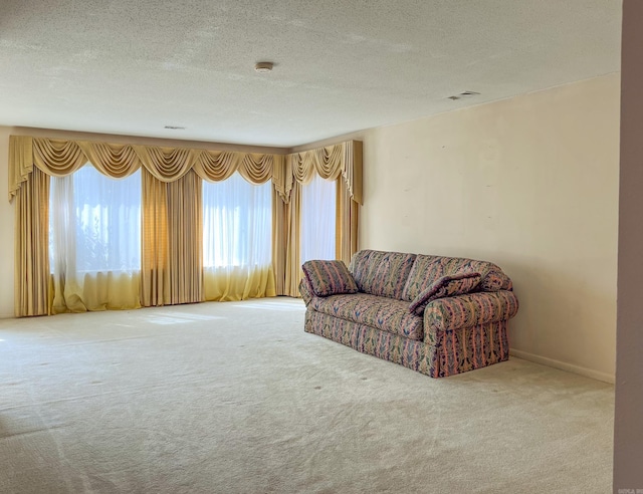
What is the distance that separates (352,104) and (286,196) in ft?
10.8

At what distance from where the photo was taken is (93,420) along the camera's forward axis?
318cm

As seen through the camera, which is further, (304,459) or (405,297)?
(405,297)

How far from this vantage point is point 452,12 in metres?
2.72

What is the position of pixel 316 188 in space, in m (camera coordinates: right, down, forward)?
(-0.06, -0.84, 7.56)

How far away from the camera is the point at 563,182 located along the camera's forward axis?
427cm

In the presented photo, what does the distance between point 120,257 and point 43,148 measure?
1.63m

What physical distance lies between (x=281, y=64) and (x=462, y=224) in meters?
2.51

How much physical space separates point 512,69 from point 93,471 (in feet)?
11.9

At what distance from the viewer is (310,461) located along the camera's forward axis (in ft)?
8.76

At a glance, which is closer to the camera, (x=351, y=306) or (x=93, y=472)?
(x=93, y=472)

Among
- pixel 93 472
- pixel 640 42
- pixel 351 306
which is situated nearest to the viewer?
pixel 640 42

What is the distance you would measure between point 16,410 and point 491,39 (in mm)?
3706

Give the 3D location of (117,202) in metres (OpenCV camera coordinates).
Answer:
(-2.70, -0.59, 6.97)

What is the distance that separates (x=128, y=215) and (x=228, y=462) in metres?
5.12

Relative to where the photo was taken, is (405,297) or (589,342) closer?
(589,342)

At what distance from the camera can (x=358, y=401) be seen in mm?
3533

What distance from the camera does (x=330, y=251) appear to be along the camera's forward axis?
728 cm

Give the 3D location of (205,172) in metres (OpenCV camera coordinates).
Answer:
(-1.65, -1.06, 7.50)

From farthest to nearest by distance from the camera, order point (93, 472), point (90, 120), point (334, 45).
point (90, 120) > point (334, 45) > point (93, 472)

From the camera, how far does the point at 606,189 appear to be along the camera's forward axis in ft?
13.0

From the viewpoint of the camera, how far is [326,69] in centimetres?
378

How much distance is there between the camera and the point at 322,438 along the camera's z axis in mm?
2949
